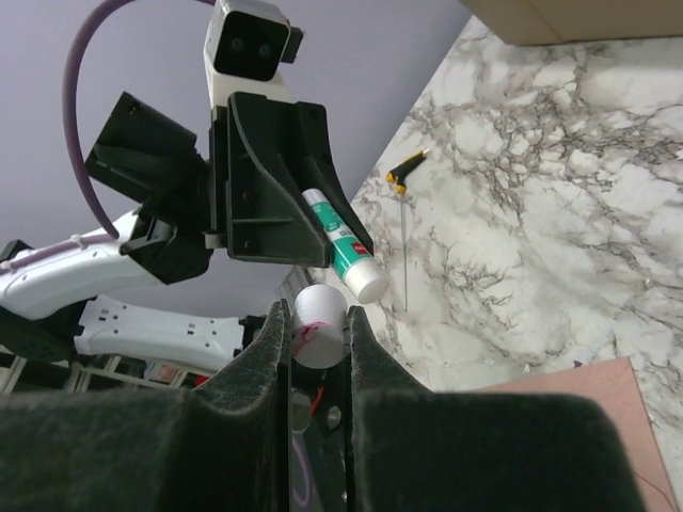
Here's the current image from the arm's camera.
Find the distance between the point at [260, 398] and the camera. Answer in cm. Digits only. 6.9
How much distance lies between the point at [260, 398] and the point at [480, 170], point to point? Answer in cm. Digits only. 52.1
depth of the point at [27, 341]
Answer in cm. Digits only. 46.1
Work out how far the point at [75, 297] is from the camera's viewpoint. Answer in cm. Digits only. 42.7
